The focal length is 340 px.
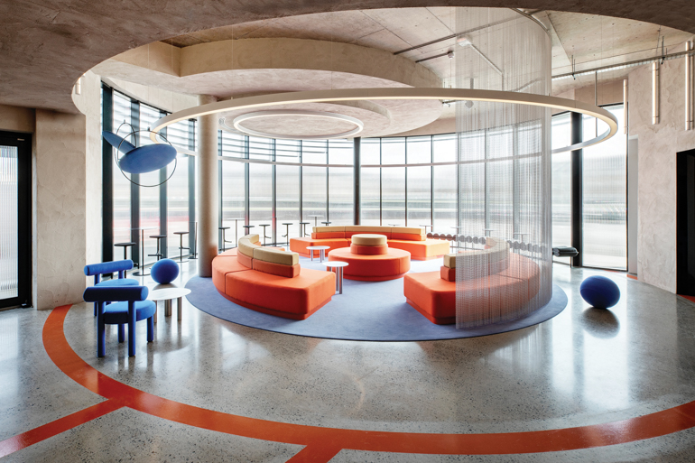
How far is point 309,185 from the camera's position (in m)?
15.8

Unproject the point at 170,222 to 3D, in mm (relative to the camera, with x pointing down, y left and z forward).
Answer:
(-299, 5885, 11344)

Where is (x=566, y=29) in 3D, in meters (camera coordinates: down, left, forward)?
(-4.11, -4.44, 6.94)

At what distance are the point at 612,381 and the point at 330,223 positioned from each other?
41.5ft

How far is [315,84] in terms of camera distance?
7.97 m

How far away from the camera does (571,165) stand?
10562mm

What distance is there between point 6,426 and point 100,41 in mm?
3867

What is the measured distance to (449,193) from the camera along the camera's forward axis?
1522cm

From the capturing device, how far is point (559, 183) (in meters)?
11.2

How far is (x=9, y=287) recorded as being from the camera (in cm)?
650

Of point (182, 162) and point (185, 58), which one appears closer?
point (185, 58)

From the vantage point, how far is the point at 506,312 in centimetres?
563

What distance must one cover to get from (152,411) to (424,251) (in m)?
9.87

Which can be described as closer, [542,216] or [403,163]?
[542,216]

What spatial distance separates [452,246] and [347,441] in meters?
10.3

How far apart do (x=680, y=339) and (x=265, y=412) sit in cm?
578

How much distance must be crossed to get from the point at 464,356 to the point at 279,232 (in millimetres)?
12220

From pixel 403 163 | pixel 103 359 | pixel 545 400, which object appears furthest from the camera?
pixel 403 163

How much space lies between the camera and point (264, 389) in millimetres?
3543

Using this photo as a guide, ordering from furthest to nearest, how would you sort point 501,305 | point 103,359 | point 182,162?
point 182,162
point 501,305
point 103,359

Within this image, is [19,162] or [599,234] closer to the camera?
[19,162]

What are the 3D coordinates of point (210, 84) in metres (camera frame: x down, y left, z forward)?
(-3.42, 3.18, 7.95)

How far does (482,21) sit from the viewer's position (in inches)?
193
